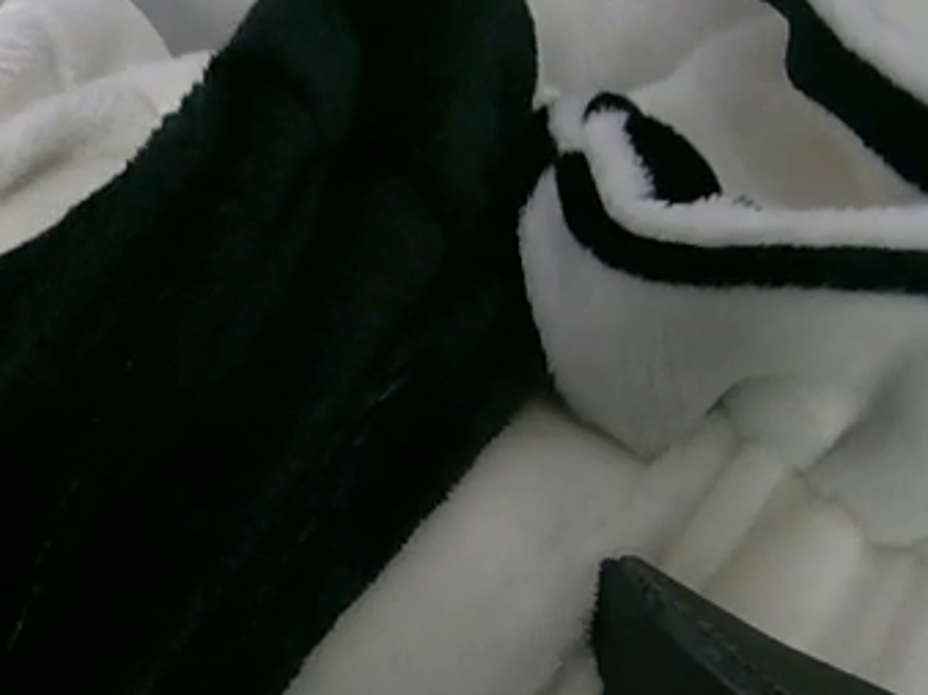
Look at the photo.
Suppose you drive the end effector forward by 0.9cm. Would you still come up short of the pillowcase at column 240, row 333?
yes
